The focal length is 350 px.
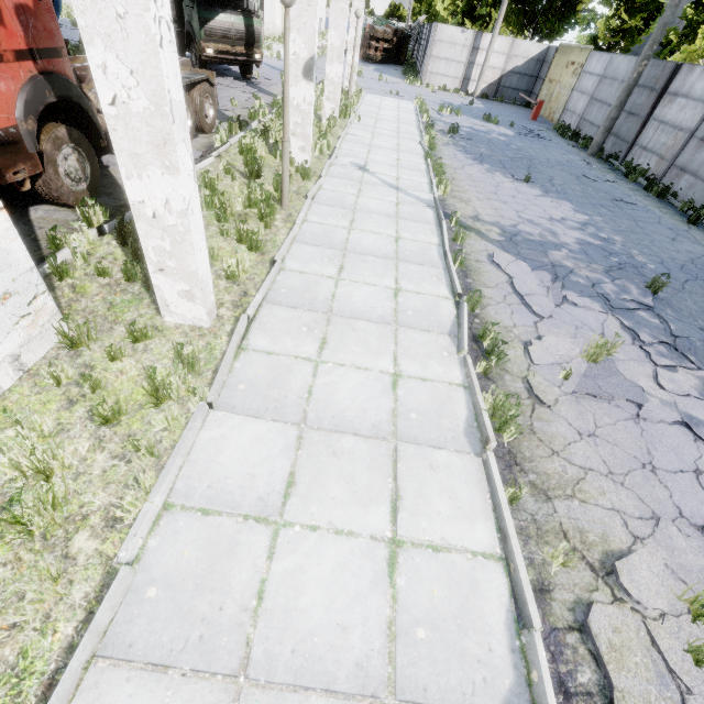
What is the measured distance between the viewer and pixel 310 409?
12.9 feet

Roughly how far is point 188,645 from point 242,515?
0.88 meters

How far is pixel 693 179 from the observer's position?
12.4 m

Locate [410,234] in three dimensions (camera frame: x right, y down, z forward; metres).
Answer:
(1.27, -2.54, 7.62)

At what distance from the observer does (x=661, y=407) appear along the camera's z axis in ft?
15.5

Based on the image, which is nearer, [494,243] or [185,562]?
[185,562]

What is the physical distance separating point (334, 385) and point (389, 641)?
2438 mm

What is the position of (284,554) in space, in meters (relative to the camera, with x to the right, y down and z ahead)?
(-0.55, 1.65, 2.86)

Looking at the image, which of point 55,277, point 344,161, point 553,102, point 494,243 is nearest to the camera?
point 55,277

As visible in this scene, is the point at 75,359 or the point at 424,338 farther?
the point at 424,338

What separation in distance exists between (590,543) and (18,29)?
30.2ft

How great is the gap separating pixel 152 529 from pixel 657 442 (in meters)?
5.56

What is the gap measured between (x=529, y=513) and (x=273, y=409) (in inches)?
110

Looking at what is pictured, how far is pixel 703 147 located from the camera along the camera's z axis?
12242 mm

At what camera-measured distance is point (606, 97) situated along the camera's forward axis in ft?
59.0

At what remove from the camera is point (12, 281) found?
3.44 metres

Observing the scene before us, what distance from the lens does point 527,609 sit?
8.93ft

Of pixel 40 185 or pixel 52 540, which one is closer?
pixel 52 540

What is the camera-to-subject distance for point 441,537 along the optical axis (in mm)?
3100

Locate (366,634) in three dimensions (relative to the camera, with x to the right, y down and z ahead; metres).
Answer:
(0.11, 2.06, 2.57)

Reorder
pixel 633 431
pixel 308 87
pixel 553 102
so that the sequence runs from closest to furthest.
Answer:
1. pixel 633 431
2. pixel 308 87
3. pixel 553 102

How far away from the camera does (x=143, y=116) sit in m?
3.04

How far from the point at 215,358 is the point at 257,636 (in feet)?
9.26
